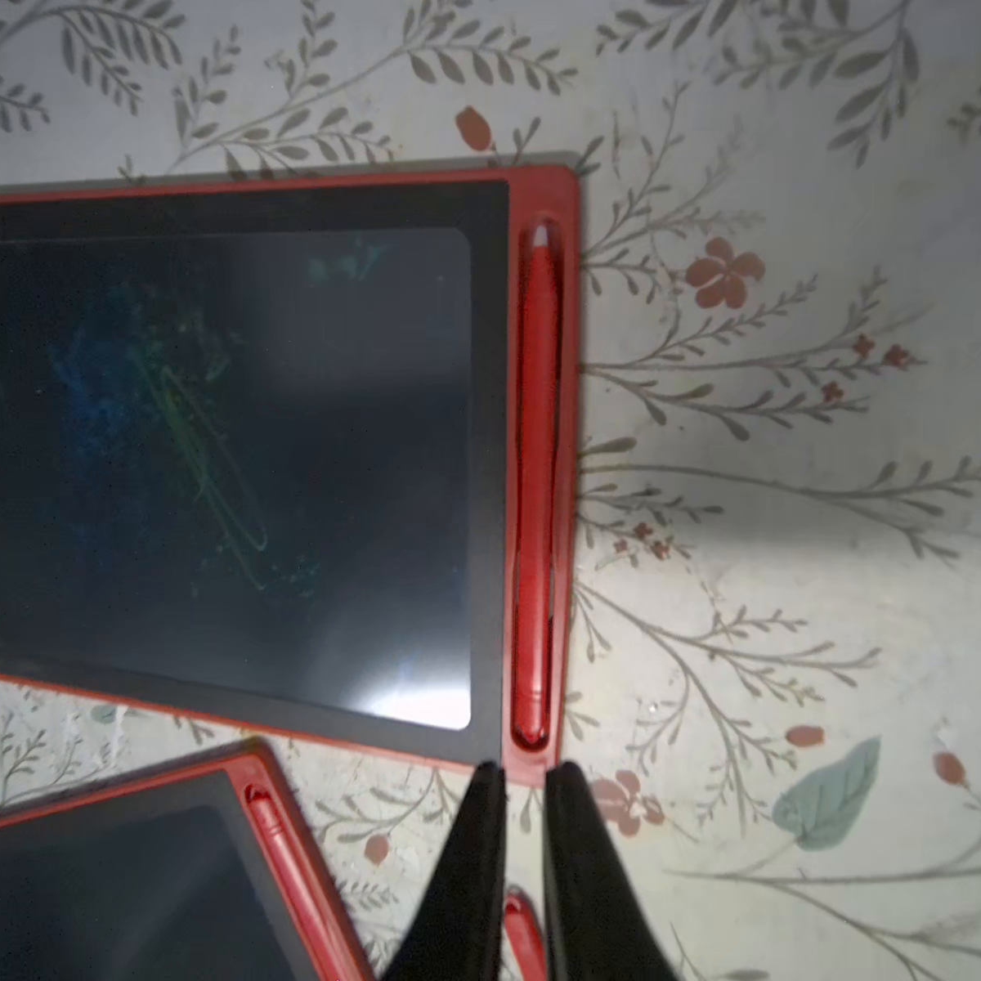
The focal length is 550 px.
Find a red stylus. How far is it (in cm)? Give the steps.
Location: (537, 324)
Edge pixels: (529, 749), (542, 225)
Apparent size = sqrt((542 - 529)^2 + (749 - 225)^2) = 524 px
Real size: about 12.1 cm
Depth = focal length * real size / apparent size = 550 * 12.1 / 524 = 12.7 cm
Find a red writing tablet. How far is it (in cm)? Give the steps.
Location: (232, 400)
Edge pixels: (214, 185), (238, 723)
Apparent size = sqrt((238 - 214)^2 + (723 - 185)^2) = 539 px
Real size: about 14.1 cm
Depth = focal length * real size / apparent size = 550 * 14.1 / 539 = 14.4 cm
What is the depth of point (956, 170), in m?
0.105
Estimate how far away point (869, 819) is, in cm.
13.2
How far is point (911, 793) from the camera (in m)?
0.129
